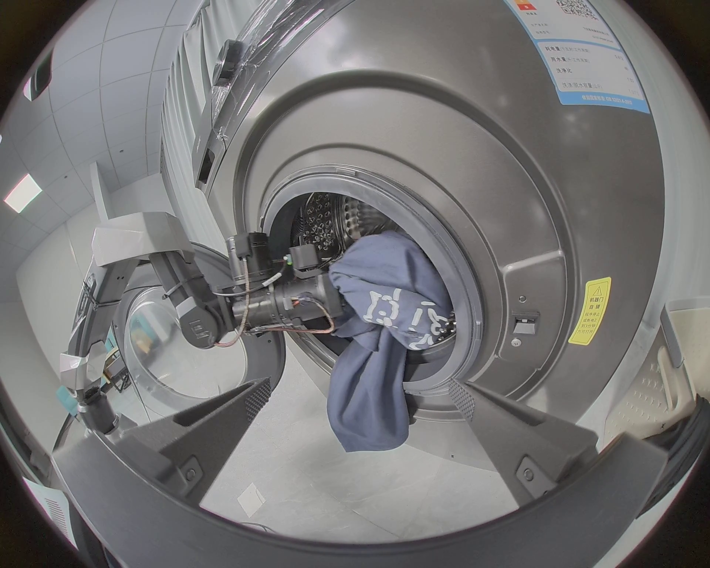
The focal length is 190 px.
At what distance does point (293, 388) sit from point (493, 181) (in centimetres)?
92.0

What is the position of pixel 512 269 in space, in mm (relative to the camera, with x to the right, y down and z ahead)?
(106, -10, 108)

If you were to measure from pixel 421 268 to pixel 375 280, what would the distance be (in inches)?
1.67

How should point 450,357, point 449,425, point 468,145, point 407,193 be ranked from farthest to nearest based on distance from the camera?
point 449,425 > point 450,357 > point 407,193 > point 468,145

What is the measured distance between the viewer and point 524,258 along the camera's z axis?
0.099 metres

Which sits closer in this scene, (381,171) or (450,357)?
(381,171)

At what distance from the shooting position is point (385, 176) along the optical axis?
128mm

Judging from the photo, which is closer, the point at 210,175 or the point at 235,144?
the point at 235,144

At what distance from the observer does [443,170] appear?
10.4cm

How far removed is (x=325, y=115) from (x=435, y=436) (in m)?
0.499

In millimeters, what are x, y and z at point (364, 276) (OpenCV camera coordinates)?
(8, -7, 181)

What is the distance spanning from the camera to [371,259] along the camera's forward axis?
0.180m

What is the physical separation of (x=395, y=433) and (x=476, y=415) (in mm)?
248

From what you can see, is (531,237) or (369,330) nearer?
(531,237)

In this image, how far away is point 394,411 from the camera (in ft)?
0.840

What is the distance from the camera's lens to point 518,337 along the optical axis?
0.125m

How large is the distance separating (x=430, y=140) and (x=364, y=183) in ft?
0.186

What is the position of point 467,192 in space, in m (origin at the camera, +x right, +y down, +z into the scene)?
(0.070, -0.057, 0.103)

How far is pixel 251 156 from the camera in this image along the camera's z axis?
0.637 feet

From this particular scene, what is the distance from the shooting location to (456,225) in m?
0.118

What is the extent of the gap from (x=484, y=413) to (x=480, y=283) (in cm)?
9.1

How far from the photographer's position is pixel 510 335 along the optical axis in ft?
0.424

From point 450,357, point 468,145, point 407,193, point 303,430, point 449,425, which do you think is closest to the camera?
point 468,145
